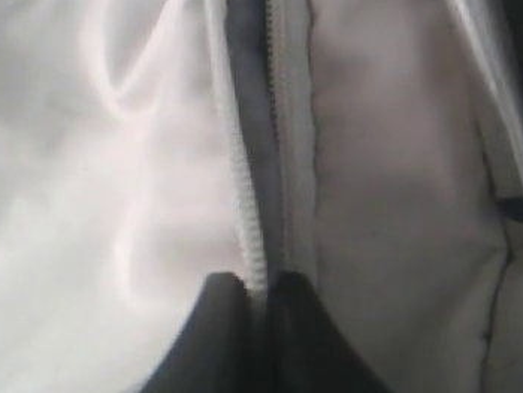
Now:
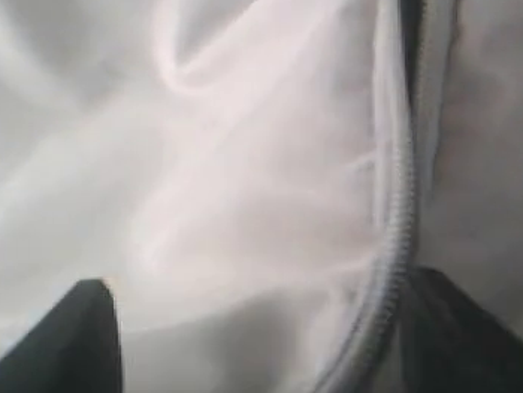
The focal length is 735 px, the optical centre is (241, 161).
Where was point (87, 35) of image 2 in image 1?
[21, 74]
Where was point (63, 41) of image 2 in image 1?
out of view
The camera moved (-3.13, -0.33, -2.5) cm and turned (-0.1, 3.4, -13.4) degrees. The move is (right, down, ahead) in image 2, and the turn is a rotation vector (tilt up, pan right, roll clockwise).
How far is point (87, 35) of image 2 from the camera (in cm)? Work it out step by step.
Same point in image 1: (21, 74)
Lens distortion: small
Corrected for the turn = (21, 74) rotated by (0.1, -3.4, 13.4) degrees = (0, 16)
Parallax in x = 0 - 87 = -87 px
Pixels from centre = 0 - 241 = -241 px
Depth = (focal length * move right - pixels from centre * move ahead) / parallax = (735 * (-3.13) - (-241) * (-2.5)) / (-87) = (-2300.55 - 602.5) / (-87) = -2903.05 / (-87) = 33.4 cm
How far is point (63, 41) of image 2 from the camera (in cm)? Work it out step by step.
Same point in image 1: out of view, so can't triangulate
Depth by eye ≈ 33.8 cm
